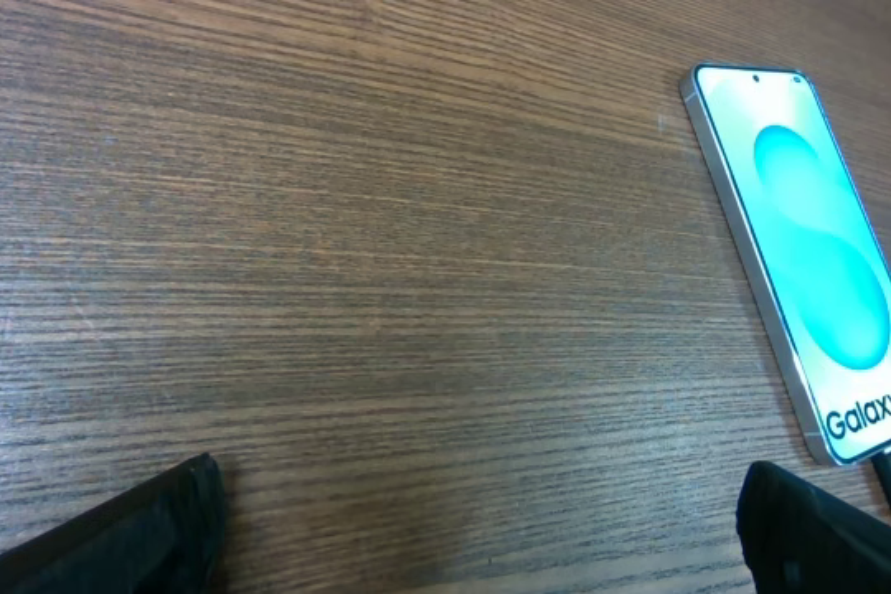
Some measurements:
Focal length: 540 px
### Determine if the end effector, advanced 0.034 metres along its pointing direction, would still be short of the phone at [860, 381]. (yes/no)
Yes

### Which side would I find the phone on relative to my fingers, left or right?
Right

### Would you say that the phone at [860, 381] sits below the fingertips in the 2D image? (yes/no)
No

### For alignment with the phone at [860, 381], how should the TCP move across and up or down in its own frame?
0.127 metres to the right, then 0.032 metres down

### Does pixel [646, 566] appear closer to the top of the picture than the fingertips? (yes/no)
No

